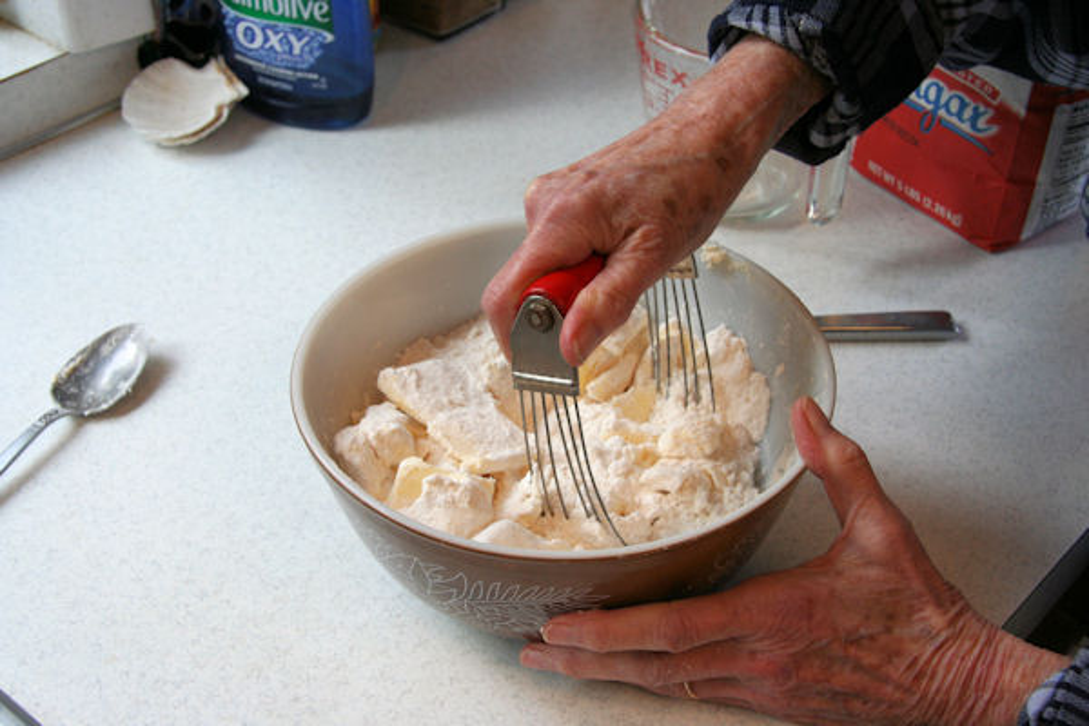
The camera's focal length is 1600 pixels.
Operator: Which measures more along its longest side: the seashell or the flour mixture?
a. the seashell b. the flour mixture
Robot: b.
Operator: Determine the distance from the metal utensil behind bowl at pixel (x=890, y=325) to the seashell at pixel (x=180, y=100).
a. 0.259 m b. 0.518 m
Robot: b.
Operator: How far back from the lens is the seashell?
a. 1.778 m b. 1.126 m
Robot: b.
